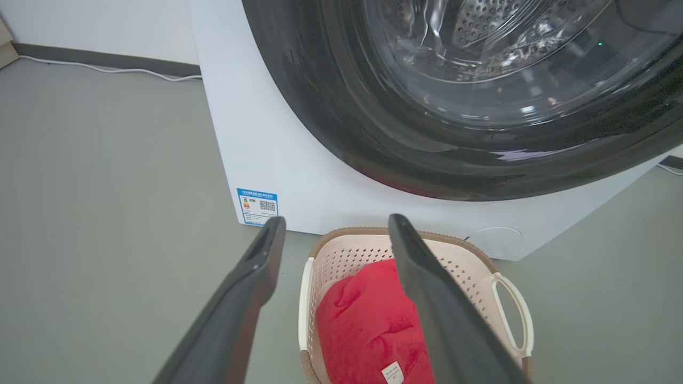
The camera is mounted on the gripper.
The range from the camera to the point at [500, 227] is 48.1 cm.
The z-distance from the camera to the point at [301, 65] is 25.6 cm.
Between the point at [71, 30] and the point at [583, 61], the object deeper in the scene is the point at [71, 30].
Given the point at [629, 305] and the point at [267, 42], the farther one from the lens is the point at [629, 305].
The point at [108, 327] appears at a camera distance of 42.8 cm.
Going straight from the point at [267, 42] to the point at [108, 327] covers 52.4 cm.
